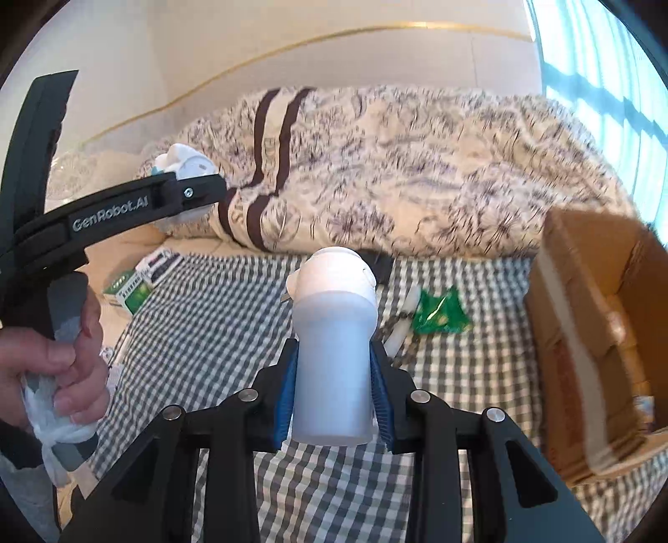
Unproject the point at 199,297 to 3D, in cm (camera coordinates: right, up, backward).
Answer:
(-27.1, -3.2, -47.2)

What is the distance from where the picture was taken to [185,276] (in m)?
0.531

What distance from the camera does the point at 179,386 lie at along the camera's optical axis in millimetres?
318

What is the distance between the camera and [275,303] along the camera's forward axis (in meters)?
0.423

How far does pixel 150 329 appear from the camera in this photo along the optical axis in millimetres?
420

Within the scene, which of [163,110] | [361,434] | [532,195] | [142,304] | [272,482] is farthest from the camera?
[163,110]

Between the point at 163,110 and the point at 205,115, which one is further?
the point at 163,110

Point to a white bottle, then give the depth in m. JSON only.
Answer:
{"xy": [334, 355], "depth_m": 0.100}

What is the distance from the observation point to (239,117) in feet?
2.199

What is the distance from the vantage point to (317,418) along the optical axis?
86 mm

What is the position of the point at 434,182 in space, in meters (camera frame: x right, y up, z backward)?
(0.187, 0.183, -0.428)

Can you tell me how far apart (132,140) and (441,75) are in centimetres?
163.1

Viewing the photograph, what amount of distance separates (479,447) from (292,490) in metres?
0.226

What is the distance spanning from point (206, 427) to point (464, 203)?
0.445 meters

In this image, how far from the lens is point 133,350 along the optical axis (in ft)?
1.250

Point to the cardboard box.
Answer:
(593,334)

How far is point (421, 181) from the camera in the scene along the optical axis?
17.30 inches

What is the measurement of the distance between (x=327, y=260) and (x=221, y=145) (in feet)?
2.637

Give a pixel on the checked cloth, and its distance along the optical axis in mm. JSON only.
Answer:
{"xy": [217, 318], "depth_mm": 421}

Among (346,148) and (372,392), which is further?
(346,148)
